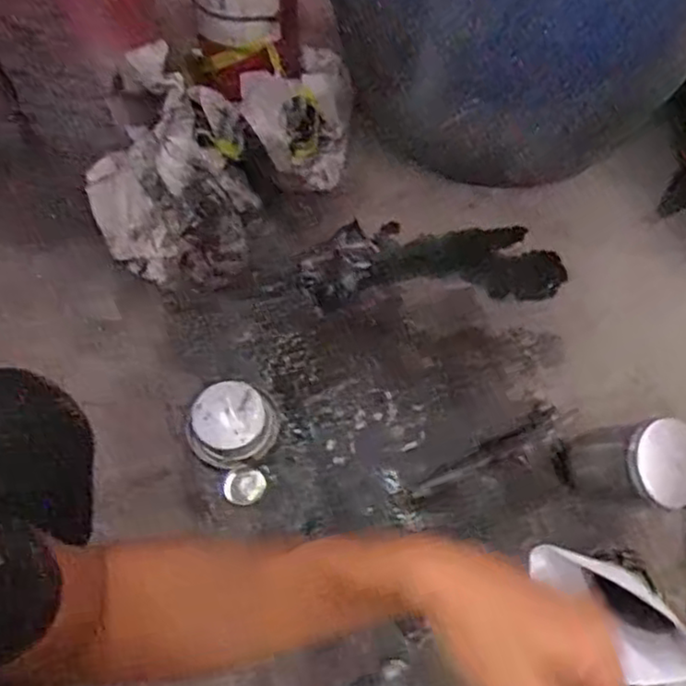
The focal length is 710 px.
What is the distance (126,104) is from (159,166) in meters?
0.14

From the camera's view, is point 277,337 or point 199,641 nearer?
point 199,641

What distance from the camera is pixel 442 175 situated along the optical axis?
1.00 metres

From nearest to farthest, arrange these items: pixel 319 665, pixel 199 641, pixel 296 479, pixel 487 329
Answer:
pixel 199 641 < pixel 319 665 < pixel 296 479 < pixel 487 329

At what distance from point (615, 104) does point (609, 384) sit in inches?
13.92

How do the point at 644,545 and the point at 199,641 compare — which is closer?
the point at 199,641

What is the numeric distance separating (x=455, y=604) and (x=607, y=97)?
0.74 m

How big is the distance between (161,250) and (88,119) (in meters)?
0.29

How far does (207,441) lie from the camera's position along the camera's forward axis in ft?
2.56

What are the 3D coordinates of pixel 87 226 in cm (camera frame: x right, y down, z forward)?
(-32.7, -14.9, 90.5)

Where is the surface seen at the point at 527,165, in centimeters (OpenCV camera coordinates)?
(25.3, -24.3, 97.0)

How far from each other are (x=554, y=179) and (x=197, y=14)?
55.4cm

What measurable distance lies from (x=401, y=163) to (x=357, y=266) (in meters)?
0.18

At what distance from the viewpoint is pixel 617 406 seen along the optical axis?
0.82 meters

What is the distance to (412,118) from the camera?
0.87 m

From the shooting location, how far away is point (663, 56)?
84.1 centimetres

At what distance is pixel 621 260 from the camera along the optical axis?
879 mm

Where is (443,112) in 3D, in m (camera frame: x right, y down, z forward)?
(0.122, -0.278, 0.853)

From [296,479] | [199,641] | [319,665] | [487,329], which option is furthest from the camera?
[487,329]

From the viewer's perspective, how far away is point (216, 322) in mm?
885

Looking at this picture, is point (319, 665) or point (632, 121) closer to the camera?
point (319, 665)

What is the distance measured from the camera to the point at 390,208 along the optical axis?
1010mm

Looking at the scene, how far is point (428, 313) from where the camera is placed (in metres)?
0.88
